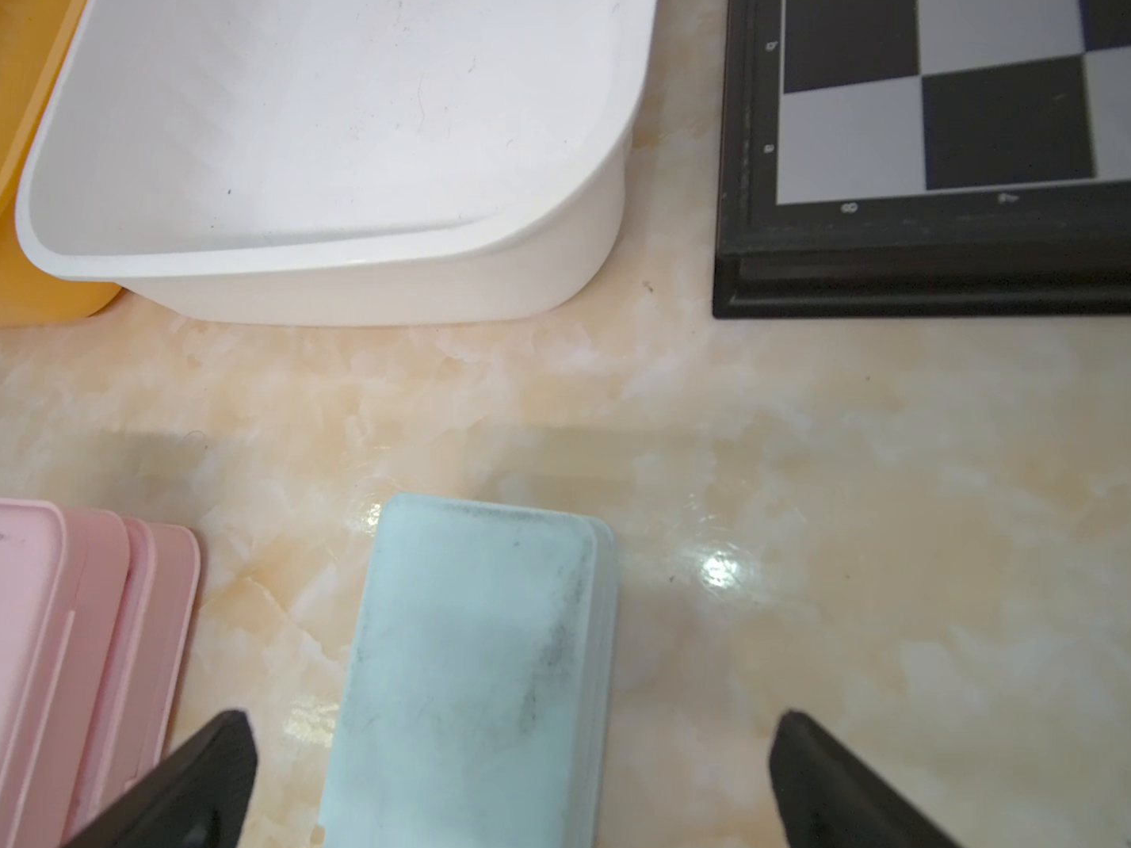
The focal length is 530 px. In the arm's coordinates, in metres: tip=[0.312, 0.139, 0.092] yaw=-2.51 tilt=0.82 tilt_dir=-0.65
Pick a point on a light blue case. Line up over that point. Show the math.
Light blue case: pixel (471, 649)
Where the gripper would land: (557, 727)
Gap right in the image ≈ -0.022 m
Gap up in the image ≈ 0.015 m
Image right, in the arm's axes = (cos(yaw), sin(yaw)) = (cos(-2.51), sin(-2.51)) = (-0.807, -0.590)
Image up, in the arm's axes = (-sin(yaw), cos(yaw)) = (0.590, -0.807)
Move = gap right * image right + gap up * image up = -0.022 * (-0.807, -0.590) + 0.015 * (0.590, -0.807) = (0.027, 0.001) m
New position = tip + move = (0.312, 0.139) + (0.027, 0.001) = (0.339, 0.140) m
Distance to move = sqrt(0.027^2 + 0.001^2) = 0.027 m
Lined up before the move (within 0.02 m)? 0.027 >= 0.02, so no
